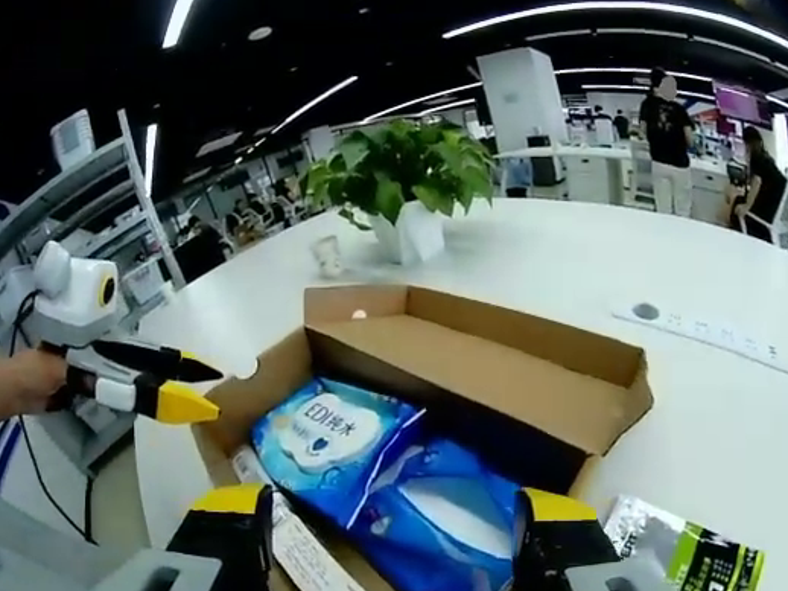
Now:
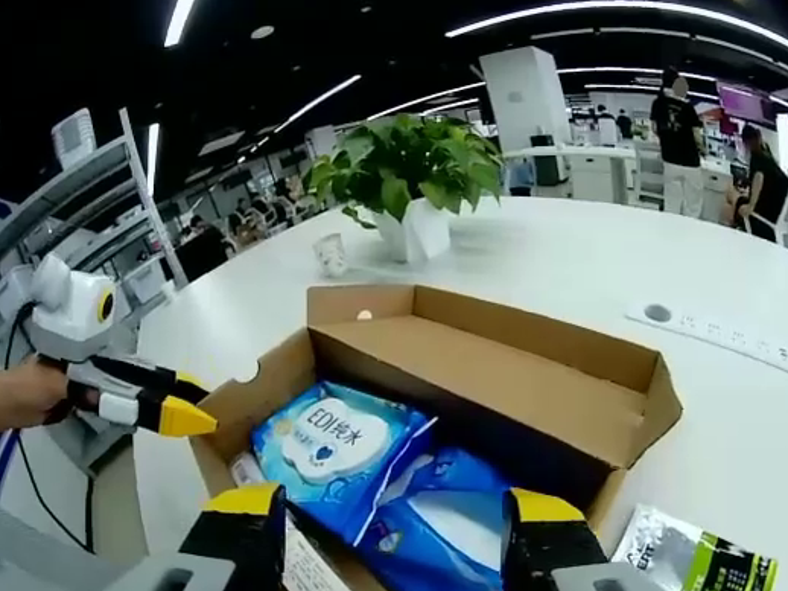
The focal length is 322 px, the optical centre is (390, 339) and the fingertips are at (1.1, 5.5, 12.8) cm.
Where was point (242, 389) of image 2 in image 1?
[242, 385]
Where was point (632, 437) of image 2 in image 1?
[611, 428]
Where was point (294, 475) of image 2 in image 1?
[292, 466]
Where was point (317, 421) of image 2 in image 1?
[313, 415]
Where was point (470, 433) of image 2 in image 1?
[457, 424]
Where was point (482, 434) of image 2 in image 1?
[468, 425]
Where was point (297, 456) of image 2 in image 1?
[295, 447]
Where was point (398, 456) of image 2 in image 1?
[388, 445]
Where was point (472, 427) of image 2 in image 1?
[458, 418]
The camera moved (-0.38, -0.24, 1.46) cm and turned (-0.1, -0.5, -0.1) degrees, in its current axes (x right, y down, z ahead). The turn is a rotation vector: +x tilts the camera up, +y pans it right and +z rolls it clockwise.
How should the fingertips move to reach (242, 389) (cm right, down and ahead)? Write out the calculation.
Match in image 1: (242, 385)
Lens distortion: small
Corrected for the turn = (242, 385) rotated by (0.1, 0.5, 0.1) degrees = (245, 384)
Shift in y = 384 − 389 = -5 px, too small to triangulate
Depth ≈ 27.6 cm
Right of the camera ≈ -13.8 cm
Down from the camera ≈ 4.6 cm
Offset = (right, down, depth) − fingertips = (-13.8, 4.6, 27.6) − (1.1, 5.5, 12.8) = (-14.9, -0.9, 14.8) cm
Is that point where the fingertips would close? no
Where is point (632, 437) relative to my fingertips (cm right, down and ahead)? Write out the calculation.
Match in image 1: (611, 428)
Lens distortion: too large to triangulate
Depth ≈ 13.7 cm
Right of the camera ≈ 13.5 cm
Down from the camera ≈ 5.5 cm
Offset = (right, down, depth) − fingertips = (13.5, 5.5, 13.7) − (1.1, 5.5, 12.8) = (12.4, 0.0, 0.9) cm
Is that point where the fingertips would close? no
